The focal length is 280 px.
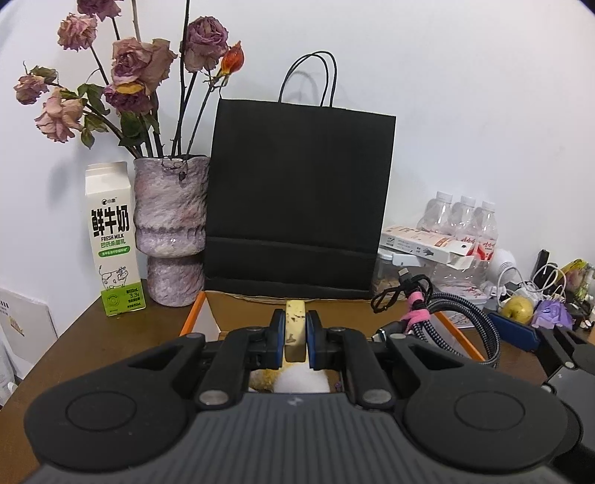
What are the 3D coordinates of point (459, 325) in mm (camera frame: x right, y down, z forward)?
(300, 142, 433)

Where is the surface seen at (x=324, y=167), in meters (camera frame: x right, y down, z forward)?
(0.040, -0.111, 0.370)

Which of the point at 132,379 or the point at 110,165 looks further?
the point at 110,165

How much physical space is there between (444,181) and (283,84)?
35.9 cm

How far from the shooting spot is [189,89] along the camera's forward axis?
0.965ft

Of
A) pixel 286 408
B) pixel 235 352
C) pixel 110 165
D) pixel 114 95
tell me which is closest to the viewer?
pixel 286 408

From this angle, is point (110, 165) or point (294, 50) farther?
point (294, 50)

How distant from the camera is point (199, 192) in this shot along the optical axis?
0.391 meters

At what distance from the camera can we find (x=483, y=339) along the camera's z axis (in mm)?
184

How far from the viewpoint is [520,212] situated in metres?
0.511

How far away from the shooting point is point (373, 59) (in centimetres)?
41.2

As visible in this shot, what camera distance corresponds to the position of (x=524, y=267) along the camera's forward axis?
55.8cm

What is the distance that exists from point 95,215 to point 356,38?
52.9cm

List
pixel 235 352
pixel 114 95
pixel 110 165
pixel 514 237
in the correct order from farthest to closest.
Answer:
pixel 514 237, pixel 110 165, pixel 114 95, pixel 235 352

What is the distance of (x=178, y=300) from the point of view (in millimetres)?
426

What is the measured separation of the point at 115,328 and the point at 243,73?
0.472m

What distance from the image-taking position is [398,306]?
0.384 m

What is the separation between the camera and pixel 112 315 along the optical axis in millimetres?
371

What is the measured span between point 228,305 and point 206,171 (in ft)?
0.646

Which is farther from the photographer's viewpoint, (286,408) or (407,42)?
(407,42)

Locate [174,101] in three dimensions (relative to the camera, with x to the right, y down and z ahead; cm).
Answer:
(-22.4, -26.9, 42.6)

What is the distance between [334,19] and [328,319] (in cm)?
52.7

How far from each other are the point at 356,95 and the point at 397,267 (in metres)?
0.310
